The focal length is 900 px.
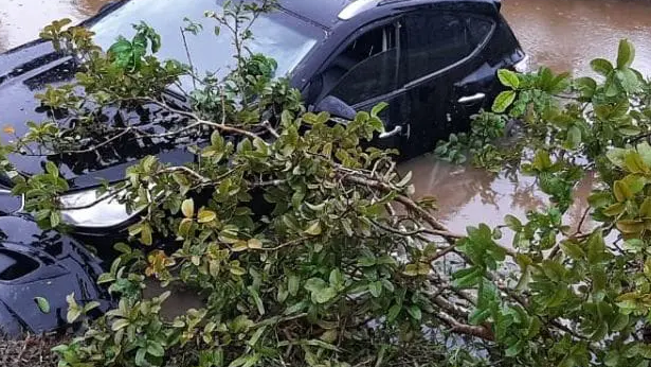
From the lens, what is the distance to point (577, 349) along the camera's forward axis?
3410 mm

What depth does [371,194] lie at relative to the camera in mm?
4069

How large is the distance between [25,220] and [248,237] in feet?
3.88

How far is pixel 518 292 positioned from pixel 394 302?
2.09 ft

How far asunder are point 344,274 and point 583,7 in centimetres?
762

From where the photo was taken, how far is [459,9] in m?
6.16

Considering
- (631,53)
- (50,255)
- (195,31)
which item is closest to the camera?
(631,53)

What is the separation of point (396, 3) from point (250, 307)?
96.7 inches

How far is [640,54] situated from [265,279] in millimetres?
6704

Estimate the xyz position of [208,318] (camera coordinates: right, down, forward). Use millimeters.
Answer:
(-521, 594, 3986)

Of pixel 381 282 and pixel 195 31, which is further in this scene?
pixel 195 31

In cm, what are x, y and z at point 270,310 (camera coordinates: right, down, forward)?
(-25, 56, 406)

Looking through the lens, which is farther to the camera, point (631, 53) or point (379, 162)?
point (379, 162)

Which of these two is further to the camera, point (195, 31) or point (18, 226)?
point (195, 31)

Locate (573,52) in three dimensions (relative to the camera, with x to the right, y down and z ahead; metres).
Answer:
(2.50, -1.33, 9.25)

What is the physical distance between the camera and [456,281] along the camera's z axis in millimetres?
3543

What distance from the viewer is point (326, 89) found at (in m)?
5.13

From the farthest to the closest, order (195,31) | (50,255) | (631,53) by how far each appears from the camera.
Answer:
(195,31) → (50,255) → (631,53)

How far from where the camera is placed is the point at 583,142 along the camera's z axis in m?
3.71

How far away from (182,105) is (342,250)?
4.58 feet

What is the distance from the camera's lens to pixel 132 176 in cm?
378

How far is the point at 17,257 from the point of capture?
408 centimetres

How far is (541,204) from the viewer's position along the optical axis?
6.61 meters
